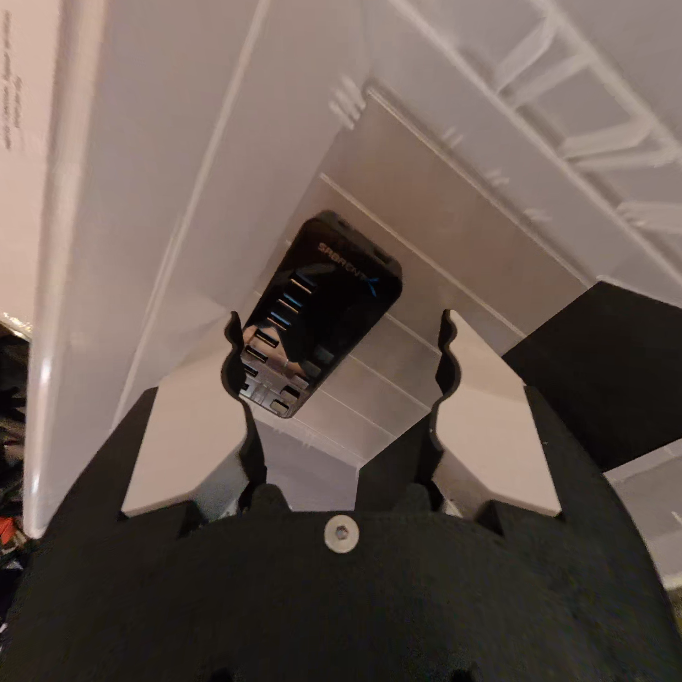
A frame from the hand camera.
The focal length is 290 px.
**Question:** closer to camera: the surface at (436, 360) or the surface at (587, 475)?
**Answer:** surface at (587, 475)

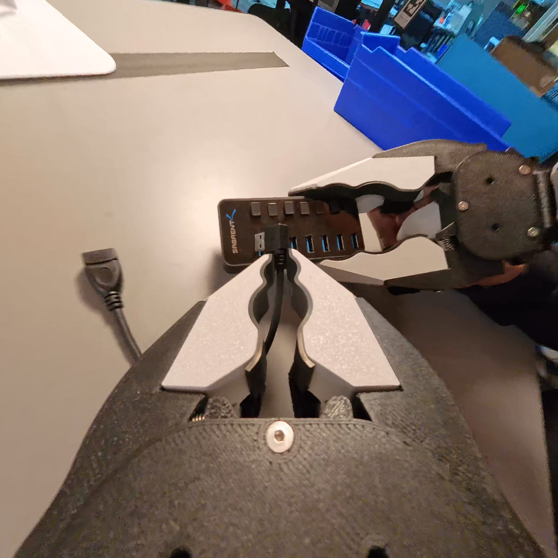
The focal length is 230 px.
**Question:** closer to camera: the surface at (451, 303) or the surface at (438, 276)?
**Answer:** surface at (438, 276)

